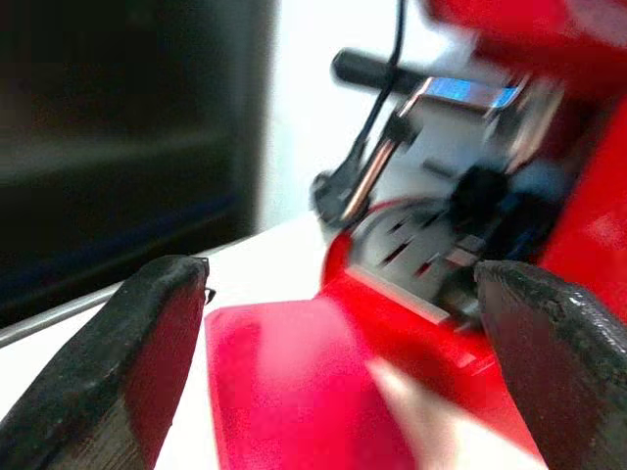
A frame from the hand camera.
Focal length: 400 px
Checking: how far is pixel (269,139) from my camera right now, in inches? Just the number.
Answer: 21.5
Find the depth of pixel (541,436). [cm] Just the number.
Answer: 7.4
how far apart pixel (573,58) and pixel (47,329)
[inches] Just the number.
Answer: 11.7
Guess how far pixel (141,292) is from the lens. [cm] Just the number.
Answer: 7.0
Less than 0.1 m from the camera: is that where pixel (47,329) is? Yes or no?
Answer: No.
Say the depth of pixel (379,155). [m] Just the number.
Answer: 0.235
